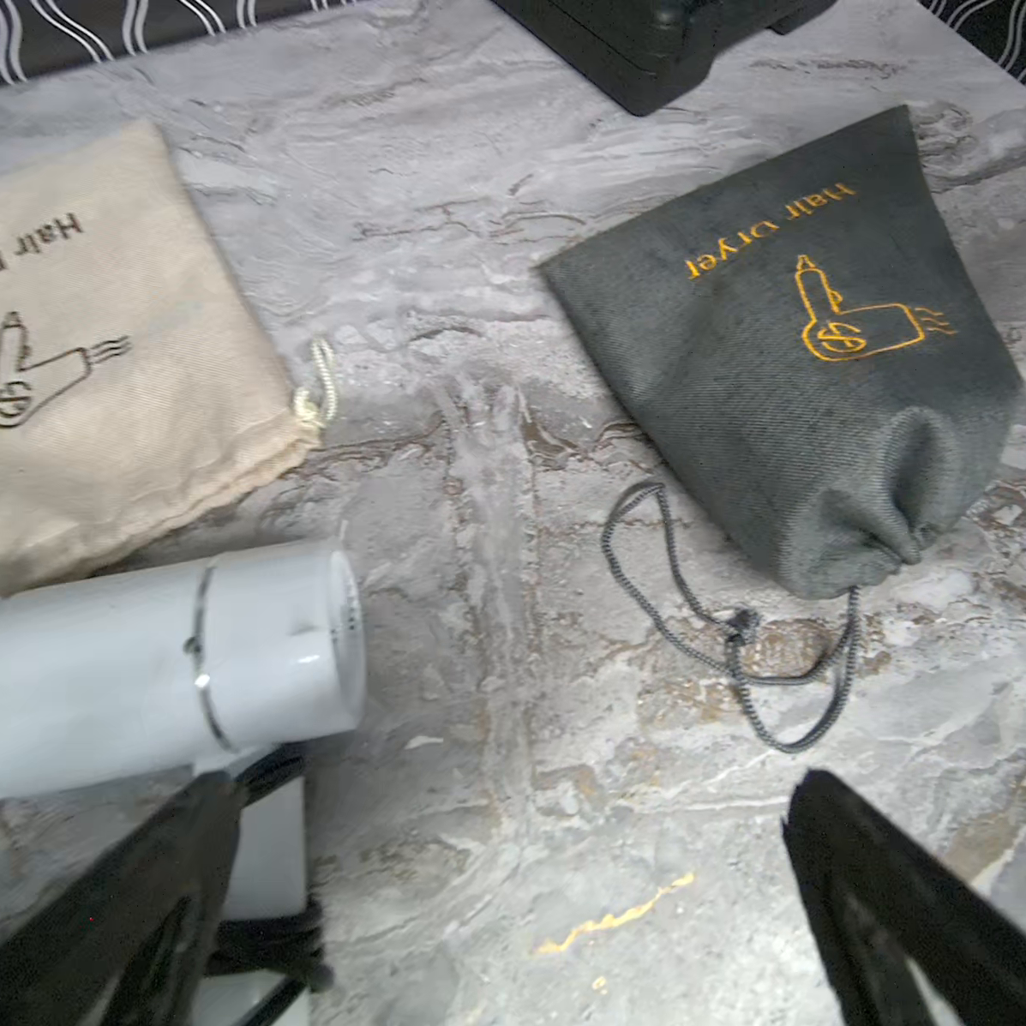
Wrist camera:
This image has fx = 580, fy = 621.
Question: Mirror this picture across its horizontal midline: is the dark grey pouch now left or right of centre? Return JSON.
Answer: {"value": "right"}

Question: For someone being photographed and looking back at this camera, is the dark grey pouch on their left or right? Return JSON.
Answer: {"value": "left"}

